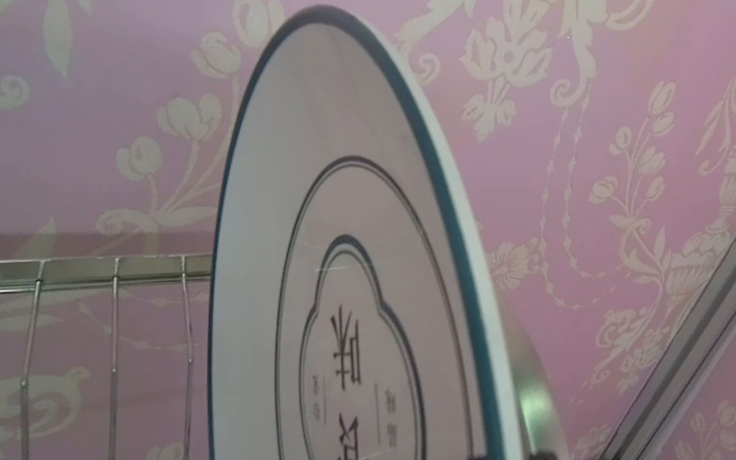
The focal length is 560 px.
Which one is deeper in the image, the spot at (403, 34) or the spot at (668, 296)? That's the spot at (668, 296).
Which one is deeper in the image, the spot at (55, 411) or the spot at (118, 53)? That's the spot at (55, 411).
Which one is deeper in the image, the spot at (44, 171) or the spot at (284, 109)? That's the spot at (44, 171).
Let me know the depth of the spot at (34, 211). [centimetres] It's 30 cm away.
Using depth, how far is the spot at (403, 34) from the spot at (668, 296) (centimetres)? Best guess: 38 cm.
Tell me how far it is between the spot at (55, 411) and the spot at (34, 211). [centimetres] My estimate is 13 cm.
